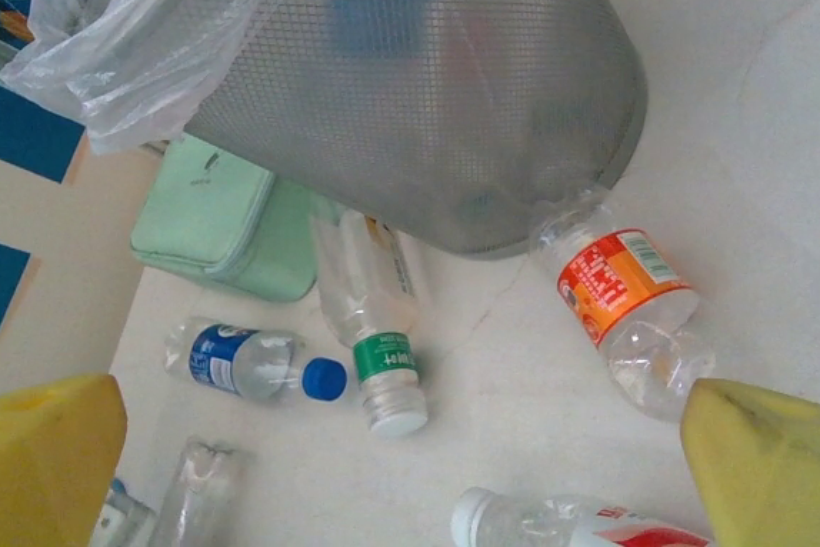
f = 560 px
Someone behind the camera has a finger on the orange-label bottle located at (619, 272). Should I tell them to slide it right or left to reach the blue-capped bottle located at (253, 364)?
left
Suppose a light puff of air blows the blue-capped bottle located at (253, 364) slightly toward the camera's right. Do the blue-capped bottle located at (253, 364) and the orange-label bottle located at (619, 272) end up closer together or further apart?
closer together
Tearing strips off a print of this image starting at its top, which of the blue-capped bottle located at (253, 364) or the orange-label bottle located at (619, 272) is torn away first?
the orange-label bottle
